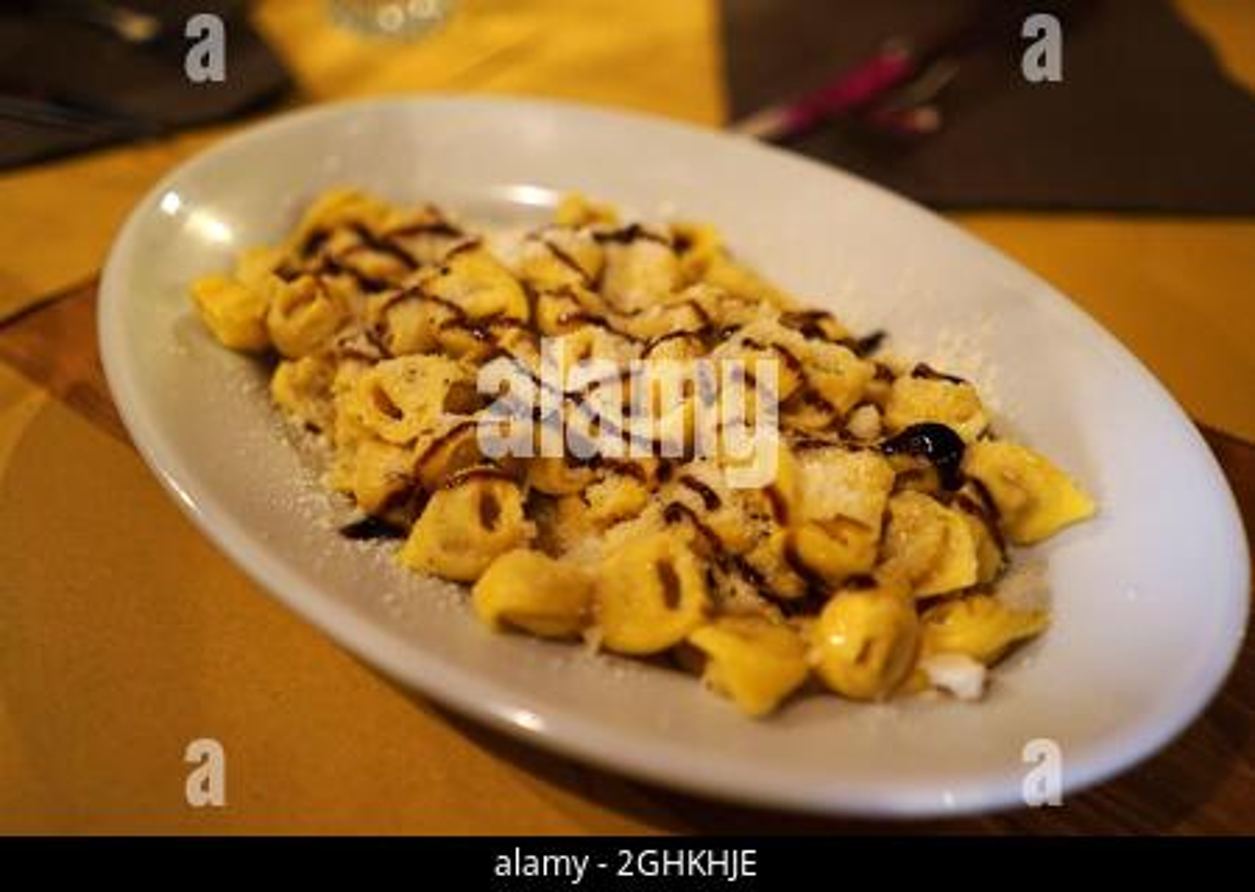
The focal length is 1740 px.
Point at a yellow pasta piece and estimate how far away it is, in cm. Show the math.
Position in the image: (467, 528)
Opposite edges: (405, 564), (520, 494)
Size in pixels = √((520 - 405)² + (564 - 494)²) = 135 px
Actual size ≈ 3.2 cm
Depth = focal length · actual size / size in pixels = 1740 · 3.2 / 135 = 41.2 cm
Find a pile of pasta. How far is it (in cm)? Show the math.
Position in the image: (645, 525)
Opposite edges: (202, 282), (1047, 617)
Size in pixels = √((1047 - 202)² + (617 - 282)²) = 909 px
Actual size ≈ 22.5 cm
Depth = focal length · actual size / size in pixels = 1740 · 22.5 / 909 = 43.1 cm
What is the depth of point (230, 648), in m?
0.420
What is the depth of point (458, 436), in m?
0.430
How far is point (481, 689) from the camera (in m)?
0.367
